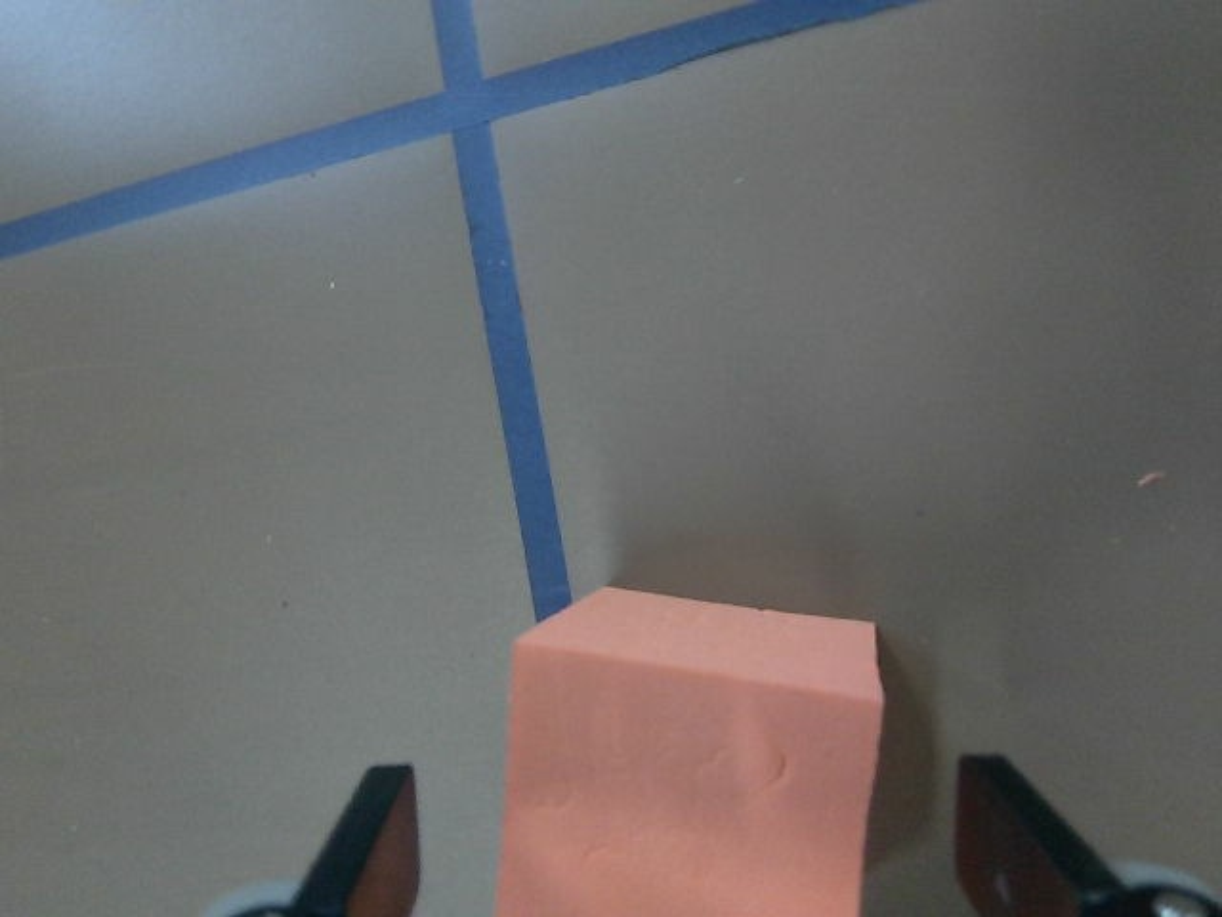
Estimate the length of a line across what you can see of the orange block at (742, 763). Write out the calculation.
Actual span ~ 5.9 cm
Edges: (509, 749), (872, 772)
Apparent span = sqrt((872 - 509)**2 + (772 - 749)**2) = 364 px
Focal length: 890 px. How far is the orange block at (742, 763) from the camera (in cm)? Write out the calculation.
Distance = focal length * actual span / apparent span = 890 * 5.9 / 364 = 14.4 cm
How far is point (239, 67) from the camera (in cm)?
22.9
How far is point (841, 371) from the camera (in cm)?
19.3
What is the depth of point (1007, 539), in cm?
18.6
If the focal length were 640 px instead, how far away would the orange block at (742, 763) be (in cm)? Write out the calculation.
Distance = focal length * actual span / apparent span = 640 * 5.9 / 364 = 10.4 cm
